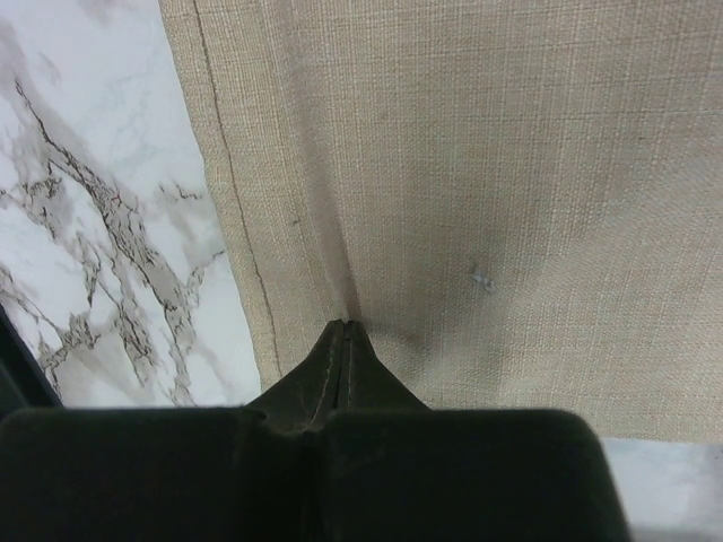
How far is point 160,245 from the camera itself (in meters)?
0.155

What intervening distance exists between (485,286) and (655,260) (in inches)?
1.82

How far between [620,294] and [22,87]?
0.191m

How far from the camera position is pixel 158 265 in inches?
6.30

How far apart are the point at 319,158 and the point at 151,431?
10.3 cm

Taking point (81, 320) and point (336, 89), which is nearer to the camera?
point (336, 89)

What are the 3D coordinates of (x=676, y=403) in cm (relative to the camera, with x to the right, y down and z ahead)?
(10.2, 4.3, 14.3)

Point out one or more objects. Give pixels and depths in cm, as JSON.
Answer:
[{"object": "weave", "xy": [475, 169], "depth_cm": 11.8}]

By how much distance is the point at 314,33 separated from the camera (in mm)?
110

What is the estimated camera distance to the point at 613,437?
156 mm

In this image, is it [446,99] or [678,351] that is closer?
[446,99]

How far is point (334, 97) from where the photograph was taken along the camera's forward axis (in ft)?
0.382

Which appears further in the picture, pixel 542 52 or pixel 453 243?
pixel 453 243

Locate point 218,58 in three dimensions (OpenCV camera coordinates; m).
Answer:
(-0.039, -0.058, 0.118)

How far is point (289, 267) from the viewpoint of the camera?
14.8 centimetres

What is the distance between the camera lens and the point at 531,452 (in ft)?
0.104

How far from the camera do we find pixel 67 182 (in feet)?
0.491

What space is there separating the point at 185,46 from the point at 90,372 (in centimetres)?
15.5
